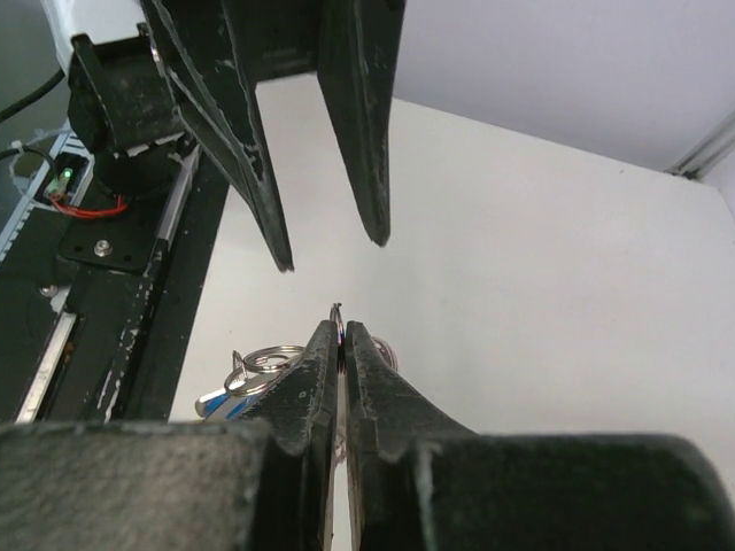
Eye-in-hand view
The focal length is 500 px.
Pick the nearer of the spot at pixel column 121, row 347 and the spot at pixel column 680, row 231. Answer in a sentence. -> Of the spot at pixel column 680, row 231 and the spot at pixel column 121, row 347, the one nearer the lens is the spot at pixel column 121, row 347.
What distance is the spot at pixel column 604, row 250 from the camera at? Answer in a sentence. -> The spot at pixel column 604, row 250 appears at a camera distance of 61.6 centimeters.
Need the closer of the spot at pixel column 518, row 164 and the spot at pixel column 122, row 162 to the camera. Answer in a sentence. -> Comparing how far the spot at pixel column 518, row 164 and the spot at pixel column 122, row 162 are from the camera, the nearer is the spot at pixel column 122, row 162.
The spot at pixel column 456, row 106 — depth? Answer in a sentence. -> The z-distance from the camera to the spot at pixel column 456, row 106 is 74.3 centimeters.
how far away is the spot at pixel column 185, row 260 from the camera in this shot
Answer in a sentence. -> Looking through the camera, the spot at pixel column 185, row 260 is about 44.8 centimeters away.
